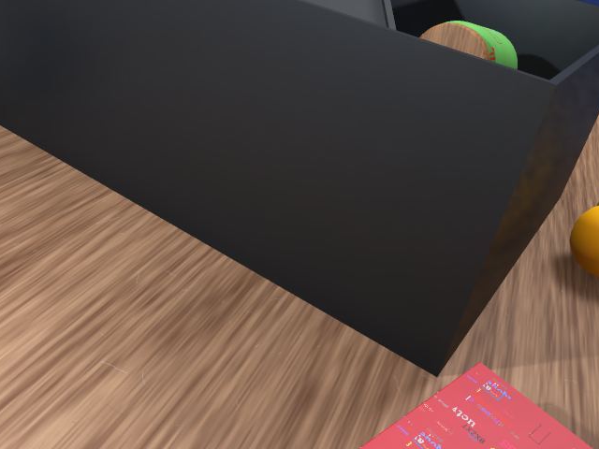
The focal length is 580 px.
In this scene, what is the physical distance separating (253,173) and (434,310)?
169 mm

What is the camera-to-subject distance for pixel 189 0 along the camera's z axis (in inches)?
16.42

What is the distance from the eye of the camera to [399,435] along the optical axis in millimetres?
303

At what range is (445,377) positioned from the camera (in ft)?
1.359

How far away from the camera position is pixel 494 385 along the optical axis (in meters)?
0.345

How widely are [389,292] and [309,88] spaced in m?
0.153

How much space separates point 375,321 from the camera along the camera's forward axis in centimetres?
42.7

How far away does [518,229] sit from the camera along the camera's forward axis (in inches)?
17.76

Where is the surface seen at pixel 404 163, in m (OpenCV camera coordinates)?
(0.067, -0.039, 0.365)

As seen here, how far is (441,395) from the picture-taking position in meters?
0.332

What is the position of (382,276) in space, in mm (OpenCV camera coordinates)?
(59, 37, 408)

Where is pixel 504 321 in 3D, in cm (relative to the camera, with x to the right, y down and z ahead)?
(17.4, 8.2, 48.1)

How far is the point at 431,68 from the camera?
33.2 centimetres

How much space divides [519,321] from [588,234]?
0.126 metres

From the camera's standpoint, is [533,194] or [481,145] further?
[533,194]

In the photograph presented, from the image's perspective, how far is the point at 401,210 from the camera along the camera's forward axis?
379mm

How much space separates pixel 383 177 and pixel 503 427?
167mm

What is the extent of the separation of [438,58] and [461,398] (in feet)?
0.648

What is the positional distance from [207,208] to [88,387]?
7.09 inches
